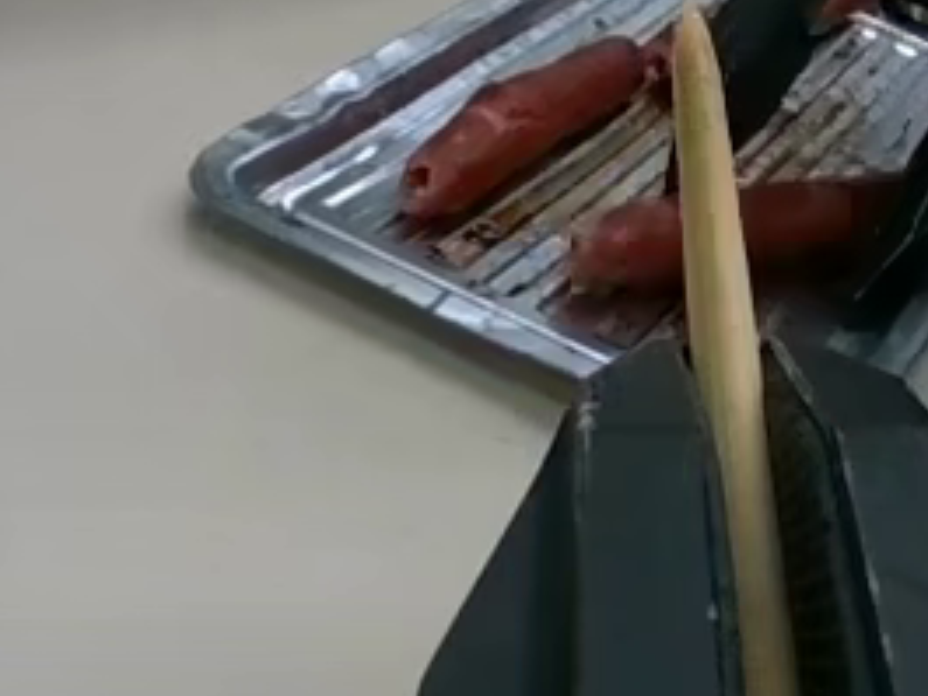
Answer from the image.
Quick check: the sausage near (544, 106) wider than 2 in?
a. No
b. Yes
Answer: a
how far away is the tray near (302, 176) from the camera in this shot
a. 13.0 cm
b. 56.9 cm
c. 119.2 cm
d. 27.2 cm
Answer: d
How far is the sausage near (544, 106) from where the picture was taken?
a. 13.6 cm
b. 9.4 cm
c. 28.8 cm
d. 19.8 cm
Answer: c
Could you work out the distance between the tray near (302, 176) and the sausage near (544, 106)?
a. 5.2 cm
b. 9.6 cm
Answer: a
